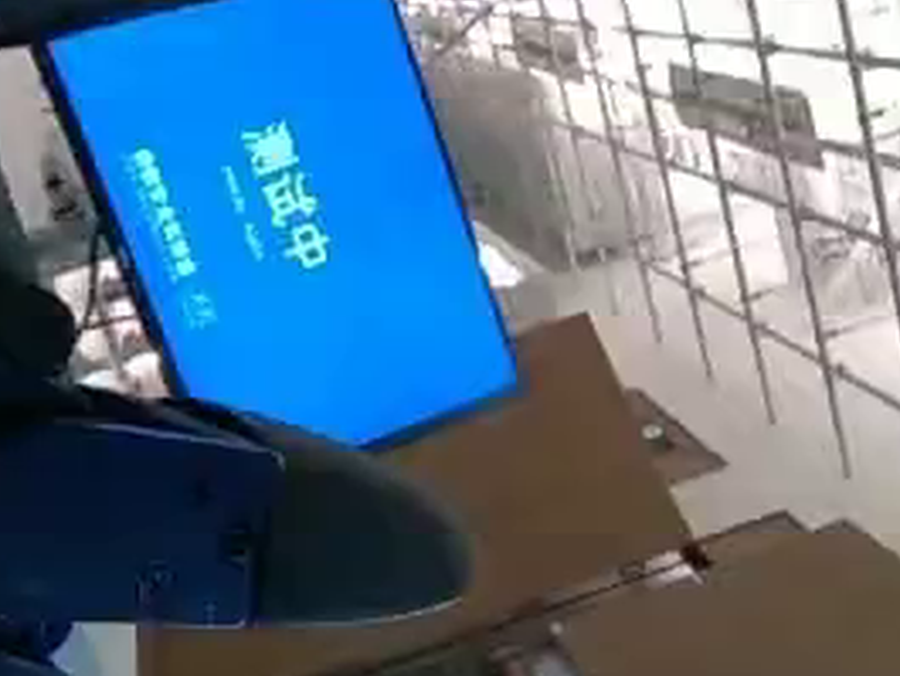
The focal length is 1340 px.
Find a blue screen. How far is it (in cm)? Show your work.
Pixel: (276, 208)
Endpoints: (127, 274), (447, 160)
Span in pixels = sqrt((447 - 127)**2 + (274 - 160)**2) = 340 px
Real span ~ 33.3 cm
Depth = focal length * real span / span in pixels = 1340 * 33.3 / 340 = 131.2 cm
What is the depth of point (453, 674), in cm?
330.1
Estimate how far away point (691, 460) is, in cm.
452.2
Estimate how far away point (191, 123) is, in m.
1.270
